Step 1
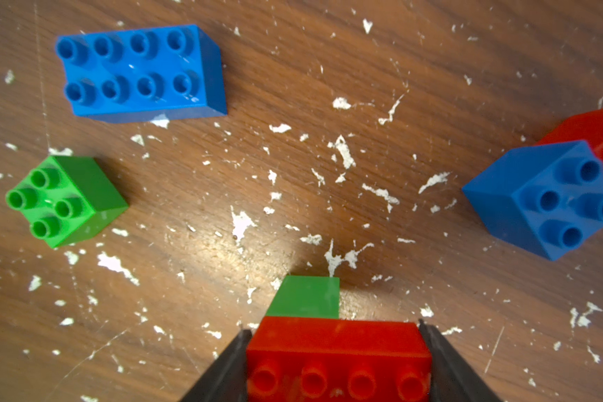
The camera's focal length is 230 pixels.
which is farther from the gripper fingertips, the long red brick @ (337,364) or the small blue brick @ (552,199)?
the small blue brick

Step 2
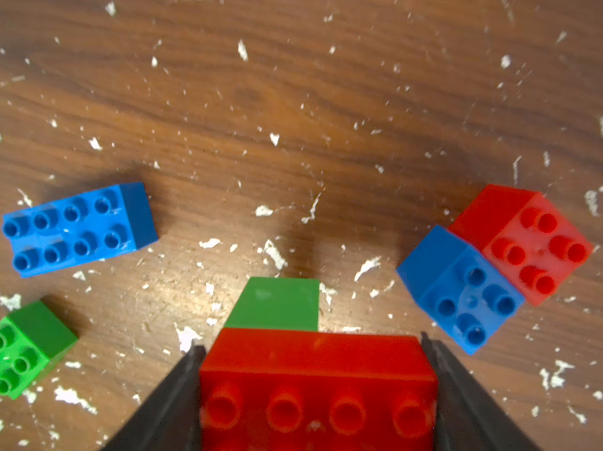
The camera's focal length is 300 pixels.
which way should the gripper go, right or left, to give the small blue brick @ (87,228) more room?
right

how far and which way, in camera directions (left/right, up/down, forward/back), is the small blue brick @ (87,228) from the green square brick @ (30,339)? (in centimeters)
right by 3.5 centimetres, up by 5.5 centimetres, back by 0.8 centimetres

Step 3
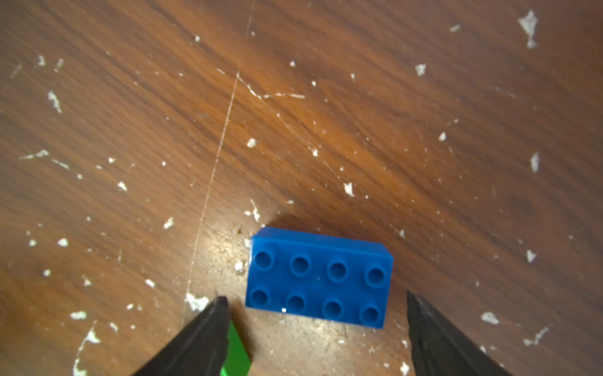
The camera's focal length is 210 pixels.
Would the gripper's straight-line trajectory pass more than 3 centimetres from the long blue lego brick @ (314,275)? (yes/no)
no

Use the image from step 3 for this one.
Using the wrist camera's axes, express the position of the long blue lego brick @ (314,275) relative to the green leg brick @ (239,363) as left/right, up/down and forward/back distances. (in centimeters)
right by 3.9 centimetres, up by 4.8 centimetres, back by 1.5 centimetres

